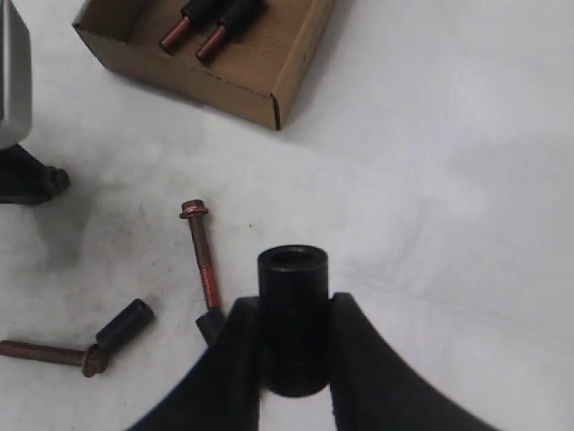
Question: Does the black sleeve at 293,269 sit beyond the 6 inches mark from the camera? Reply YES or NO.
Answer: NO.

Question: how far away is the spot at pixel 435,373 from the camera in this shot
A rough figure will do. Say it as you would aloud.
Answer: Eleven inches.

Question: Which would the camera see as farther away: the spot at pixel 391,239 or the spot at pixel 309,383?
Answer: The spot at pixel 391,239.

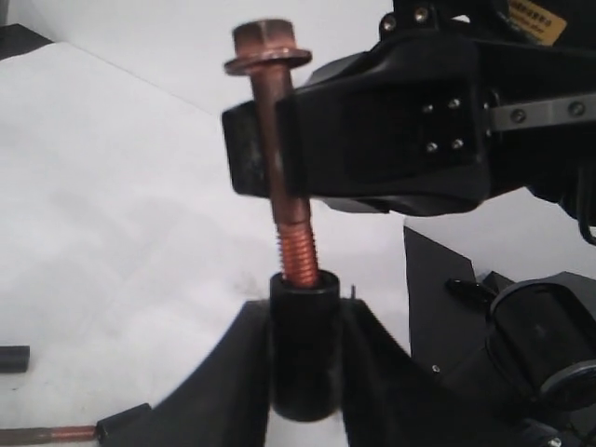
Question: Does the spot at pixel 579,376 sit beyond the 10 inches mark from the camera? Reply YES or NO.
Answer: YES.

Question: how far away is the bolt at 277,178 from the camera in this shot
A rough figure will do. Say it as you would aloud.
Answer: Four inches.

Question: Which would the camera see as farther away: the spot at pixel 172,334 or the black sleeve at 303,350?
Answer: The spot at pixel 172,334.

